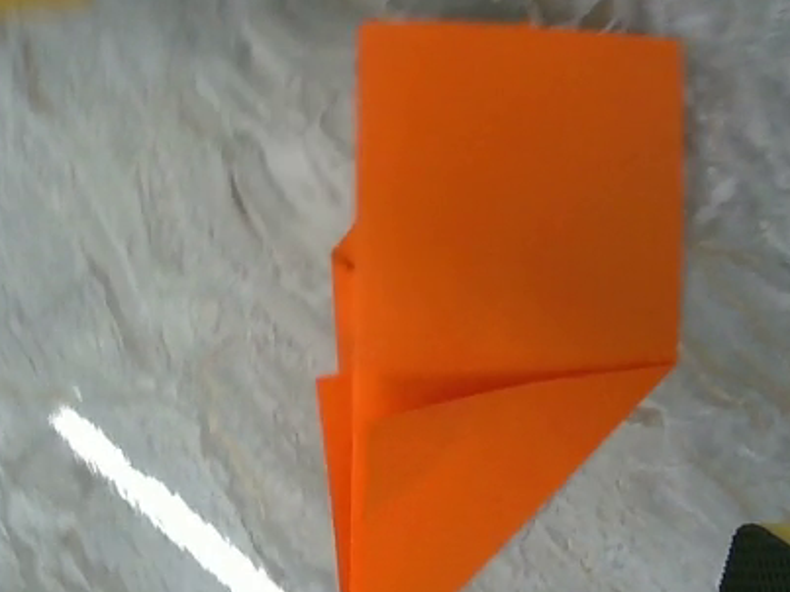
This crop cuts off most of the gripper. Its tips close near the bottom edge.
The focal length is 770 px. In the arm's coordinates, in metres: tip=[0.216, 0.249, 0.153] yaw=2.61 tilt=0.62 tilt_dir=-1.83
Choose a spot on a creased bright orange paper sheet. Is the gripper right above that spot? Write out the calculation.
Creased bright orange paper sheet: at (506, 265)
Spot straight below the gripper: (436, 470)
Gap right in the image: about 0.021 m
Gap up in the image: about 0.055 m
Image right, in the arm's axes = (cos(yaw), sin(yaw)) = (cos(2.61), sin(2.61)) = (-0.862, 0.507)
Image up, in the arm's axes = (-sin(yaw), cos(yaw)) = (-0.507, -0.862)
Move = gap right * image right + gap up * image up = 0.021 * (-0.862, 0.507) + 0.055 * (-0.507, -0.862) = (-0.046, -0.037) m
New position = tip + move = (0.216, 0.249) + (-0.046, -0.037) = (0.170, 0.212) m
Length of the move = sqrt((-0.046)^2 + (-0.037)^2) = 0.059 m
Lined up (within 0.02 m)? 0.059 >= 0.02, so no
